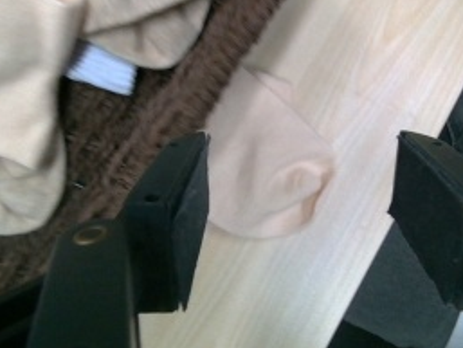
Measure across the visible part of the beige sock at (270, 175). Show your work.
Real span: about 9.7 cm
Opposite edges: (268, 76), (272, 234)
Span in the image = sqrt((272 - 268)^2 + (234 - 76)^2) = 158 px
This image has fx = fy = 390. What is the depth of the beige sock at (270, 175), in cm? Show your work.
Depth = focal length * real span / span in the image = 390 * 9.7 / 158 = 23.9 cm
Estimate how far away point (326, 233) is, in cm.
25.3
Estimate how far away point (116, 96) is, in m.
0.206
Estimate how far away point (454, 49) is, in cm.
28.2
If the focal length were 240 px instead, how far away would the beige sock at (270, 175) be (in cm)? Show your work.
Depth = focal length * real span / span in the image = 240 * 9.7 / 158 = 14.7 cm
